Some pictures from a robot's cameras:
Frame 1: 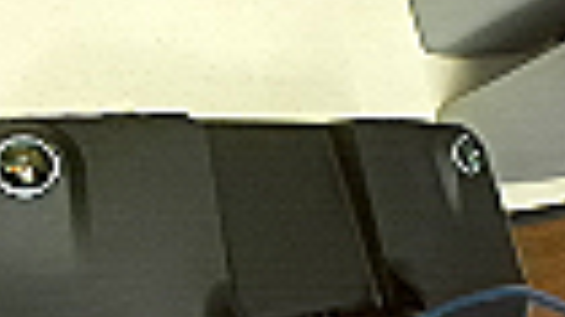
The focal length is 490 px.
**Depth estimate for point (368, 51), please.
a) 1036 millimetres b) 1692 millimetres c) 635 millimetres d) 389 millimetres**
a)

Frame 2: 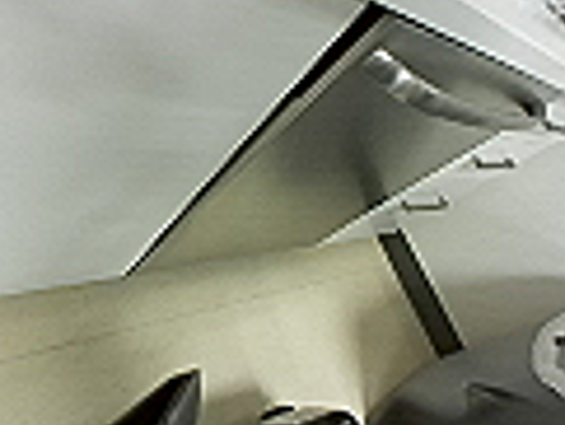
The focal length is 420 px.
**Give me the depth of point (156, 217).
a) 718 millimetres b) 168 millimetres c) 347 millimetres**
a)

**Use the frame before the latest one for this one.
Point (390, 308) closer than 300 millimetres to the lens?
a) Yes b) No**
b)

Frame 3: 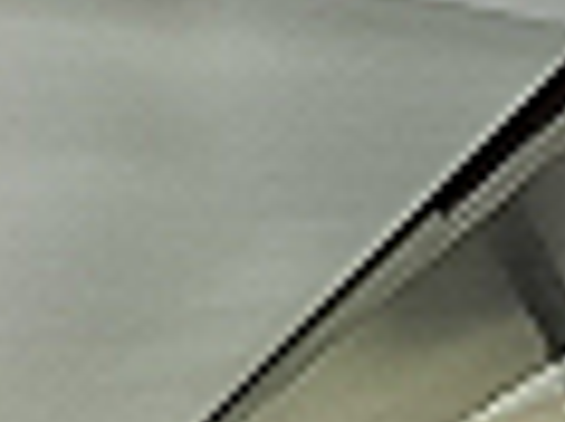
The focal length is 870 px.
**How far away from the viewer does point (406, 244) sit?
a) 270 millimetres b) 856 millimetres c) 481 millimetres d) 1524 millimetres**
c)

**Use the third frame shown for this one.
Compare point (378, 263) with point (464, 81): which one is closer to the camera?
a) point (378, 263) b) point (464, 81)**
b)

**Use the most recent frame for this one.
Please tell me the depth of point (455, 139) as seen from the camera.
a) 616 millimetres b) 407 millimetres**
b)

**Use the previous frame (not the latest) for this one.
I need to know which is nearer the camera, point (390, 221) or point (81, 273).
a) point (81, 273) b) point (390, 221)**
a)

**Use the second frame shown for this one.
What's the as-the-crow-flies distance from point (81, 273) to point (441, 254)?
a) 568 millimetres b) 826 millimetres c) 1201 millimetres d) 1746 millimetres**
c)

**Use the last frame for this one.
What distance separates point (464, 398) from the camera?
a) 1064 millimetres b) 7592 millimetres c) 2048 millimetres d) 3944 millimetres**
a)

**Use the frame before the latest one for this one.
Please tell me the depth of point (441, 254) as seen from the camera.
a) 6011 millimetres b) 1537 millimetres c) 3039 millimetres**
b)

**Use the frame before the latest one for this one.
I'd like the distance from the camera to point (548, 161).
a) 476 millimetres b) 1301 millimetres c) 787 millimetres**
b)

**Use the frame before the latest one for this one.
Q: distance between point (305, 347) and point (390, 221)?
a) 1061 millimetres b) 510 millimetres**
b)

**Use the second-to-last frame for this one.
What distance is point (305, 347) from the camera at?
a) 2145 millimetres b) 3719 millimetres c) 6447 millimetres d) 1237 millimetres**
d)

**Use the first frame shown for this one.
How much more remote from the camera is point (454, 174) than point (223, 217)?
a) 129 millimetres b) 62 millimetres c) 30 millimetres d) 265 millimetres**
a)

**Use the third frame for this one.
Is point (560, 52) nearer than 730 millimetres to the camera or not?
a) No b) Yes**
b)

